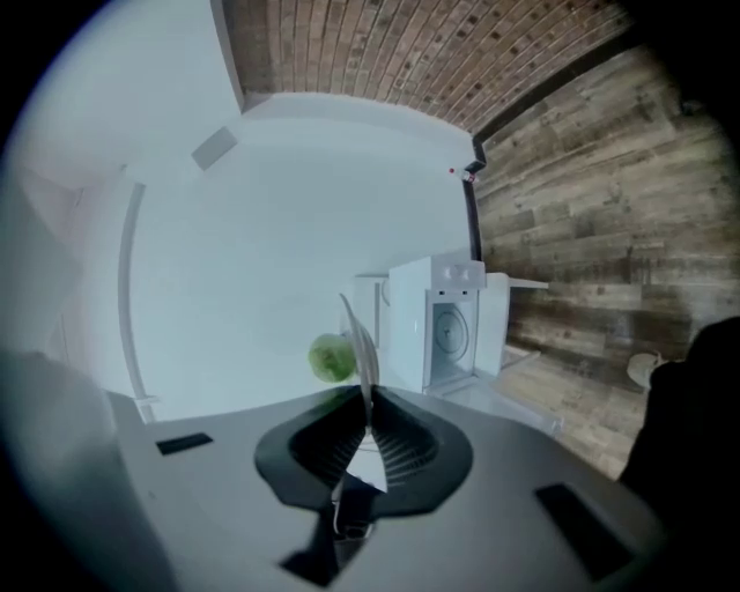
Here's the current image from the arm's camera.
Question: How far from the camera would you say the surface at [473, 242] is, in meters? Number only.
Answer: 0.971

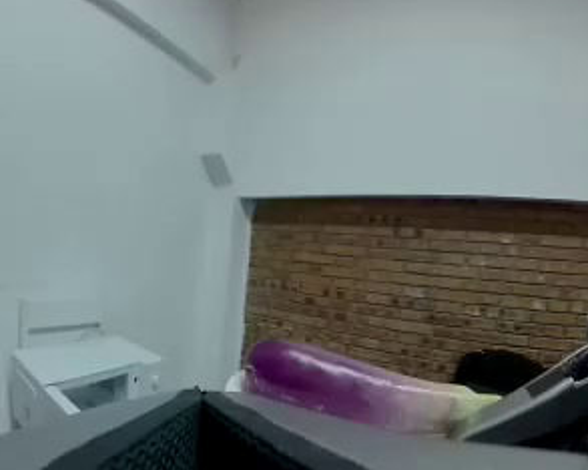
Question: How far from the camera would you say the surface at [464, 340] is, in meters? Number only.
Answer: 1.457

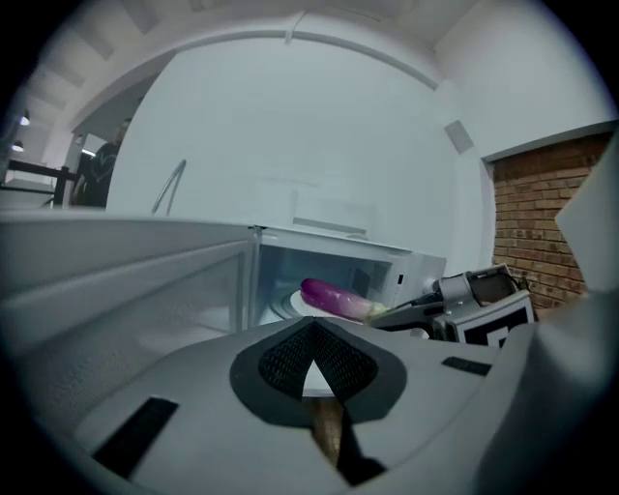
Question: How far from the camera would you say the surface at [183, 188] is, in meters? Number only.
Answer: 0.518

